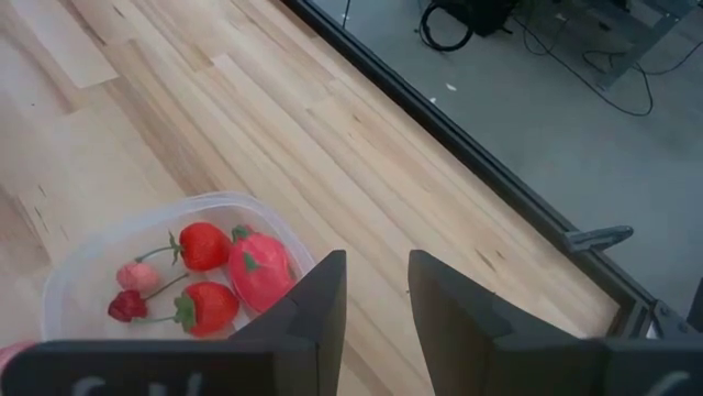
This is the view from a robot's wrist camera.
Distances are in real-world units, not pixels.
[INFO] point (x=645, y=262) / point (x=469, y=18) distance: 5.4 ft
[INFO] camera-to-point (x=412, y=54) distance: 6.5 ft
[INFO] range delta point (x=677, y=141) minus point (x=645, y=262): 1.8 ft
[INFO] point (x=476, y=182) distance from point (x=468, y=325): 1.3 ft
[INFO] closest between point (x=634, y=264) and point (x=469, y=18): Point (x=634, y=264)
